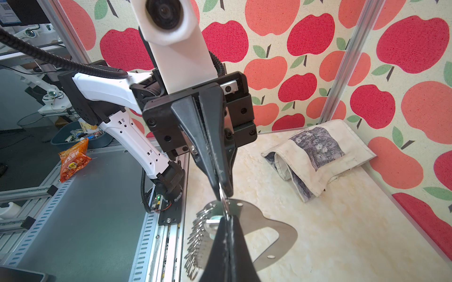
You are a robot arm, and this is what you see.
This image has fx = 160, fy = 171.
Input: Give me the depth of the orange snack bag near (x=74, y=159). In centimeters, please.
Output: The camera is 65.2 cm from the orange snack bag near (x=74, y=159).
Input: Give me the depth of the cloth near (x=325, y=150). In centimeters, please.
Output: The camera is 61.5 cm from the cloth near (x=325, y=150).
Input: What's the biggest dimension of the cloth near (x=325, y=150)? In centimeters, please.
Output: It measures roughly 34.7 cm.
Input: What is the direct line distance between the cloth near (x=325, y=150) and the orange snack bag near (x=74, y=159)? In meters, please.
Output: About 1.016 m apart.
